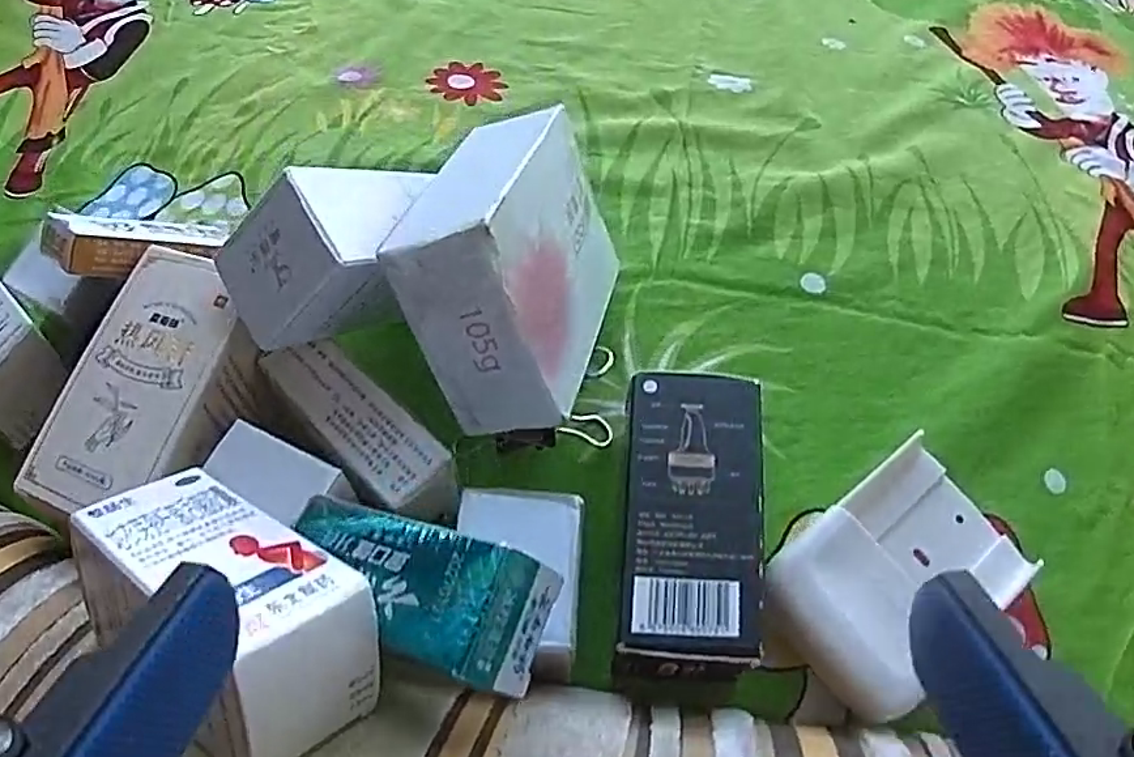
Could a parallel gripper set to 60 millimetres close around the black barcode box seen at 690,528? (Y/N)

Y

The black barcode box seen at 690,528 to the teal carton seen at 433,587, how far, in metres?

0.074 metres or so.

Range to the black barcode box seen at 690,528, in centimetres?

I'd say 20.7 centimetres.

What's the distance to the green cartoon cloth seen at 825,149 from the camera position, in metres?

The camera is 0.342 metres from the green cartoon cloth seen at 825,149.

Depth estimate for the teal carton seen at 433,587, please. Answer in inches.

About 6.5 inches from the camera.

